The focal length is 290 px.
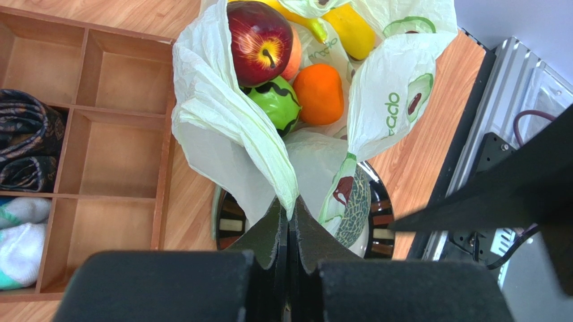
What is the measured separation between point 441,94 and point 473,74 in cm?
8.6

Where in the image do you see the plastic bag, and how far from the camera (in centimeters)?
(222, 114), 13.9 centimeters

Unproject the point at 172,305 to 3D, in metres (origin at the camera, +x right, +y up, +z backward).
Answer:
(-0.013, -0.015, -0.031)

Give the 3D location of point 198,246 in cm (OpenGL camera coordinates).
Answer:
(-10.4, -9.4, -32.7)

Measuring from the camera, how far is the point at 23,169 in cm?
24.6

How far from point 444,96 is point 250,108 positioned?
42.9 cm

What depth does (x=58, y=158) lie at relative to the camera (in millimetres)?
268

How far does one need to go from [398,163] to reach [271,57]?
25.9cm

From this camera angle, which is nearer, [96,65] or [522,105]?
[96,65]

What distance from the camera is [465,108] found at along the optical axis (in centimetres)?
49.3

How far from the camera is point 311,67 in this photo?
339 mm

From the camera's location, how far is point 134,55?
0.334 meters

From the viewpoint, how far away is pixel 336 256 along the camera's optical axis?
7.7cm

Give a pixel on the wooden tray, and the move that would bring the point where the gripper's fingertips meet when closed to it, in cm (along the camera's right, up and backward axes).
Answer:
[101, 134], offset (-20.6, 5.1, -16.5)

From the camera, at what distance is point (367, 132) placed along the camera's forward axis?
196 mm

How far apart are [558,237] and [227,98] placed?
0.588 ft

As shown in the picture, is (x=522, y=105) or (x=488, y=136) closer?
(x=488, y=136)

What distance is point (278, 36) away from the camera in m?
0.251

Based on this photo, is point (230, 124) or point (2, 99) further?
point (2, 99)
